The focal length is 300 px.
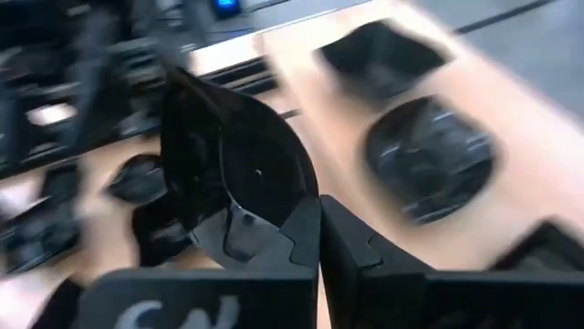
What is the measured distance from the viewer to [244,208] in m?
0.141

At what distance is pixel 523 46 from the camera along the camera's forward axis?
1.735 metres

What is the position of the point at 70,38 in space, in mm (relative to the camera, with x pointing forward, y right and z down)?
(255, -192, -109)

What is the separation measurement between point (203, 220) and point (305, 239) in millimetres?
94

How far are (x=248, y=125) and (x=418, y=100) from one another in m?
0.157

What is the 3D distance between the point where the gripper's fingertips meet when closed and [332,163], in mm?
133

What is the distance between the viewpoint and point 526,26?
184.1 centimetres

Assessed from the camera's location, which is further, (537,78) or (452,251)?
(537,78)

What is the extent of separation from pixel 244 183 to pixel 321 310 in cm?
22.9

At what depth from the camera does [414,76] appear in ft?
0.828

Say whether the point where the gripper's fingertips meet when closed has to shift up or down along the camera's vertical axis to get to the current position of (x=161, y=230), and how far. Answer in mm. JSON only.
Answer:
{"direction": "down", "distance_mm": 64}

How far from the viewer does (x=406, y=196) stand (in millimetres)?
187

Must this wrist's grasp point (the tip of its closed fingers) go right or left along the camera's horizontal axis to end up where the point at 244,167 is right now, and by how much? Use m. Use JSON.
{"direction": "left", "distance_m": 0.033}

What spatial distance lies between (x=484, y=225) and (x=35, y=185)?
1.890ft

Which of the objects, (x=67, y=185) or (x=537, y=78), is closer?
(x=67, y=185)

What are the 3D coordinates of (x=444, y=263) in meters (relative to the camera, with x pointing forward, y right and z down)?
(0.184, 0.096, 0.062)

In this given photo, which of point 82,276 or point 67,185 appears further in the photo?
point 67,185

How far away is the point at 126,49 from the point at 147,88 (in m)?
0.038

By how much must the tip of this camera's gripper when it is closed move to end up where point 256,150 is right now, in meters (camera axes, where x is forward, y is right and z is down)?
(0.025, -0.026, -0.025)

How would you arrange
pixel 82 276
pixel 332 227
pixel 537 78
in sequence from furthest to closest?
pixel 537 78 → pixel 82 276 → pixel 332 227

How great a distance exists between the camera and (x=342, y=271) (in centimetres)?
7.6

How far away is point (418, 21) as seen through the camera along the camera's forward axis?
13.53 inches

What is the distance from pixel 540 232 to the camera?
17.8cm

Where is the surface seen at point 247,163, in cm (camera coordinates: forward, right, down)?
(13.8, -2.0, -0.1)

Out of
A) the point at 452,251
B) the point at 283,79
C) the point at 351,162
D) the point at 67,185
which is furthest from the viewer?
the point at 67,185

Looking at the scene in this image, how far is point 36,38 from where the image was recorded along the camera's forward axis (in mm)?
244

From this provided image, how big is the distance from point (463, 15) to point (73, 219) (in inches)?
93.68
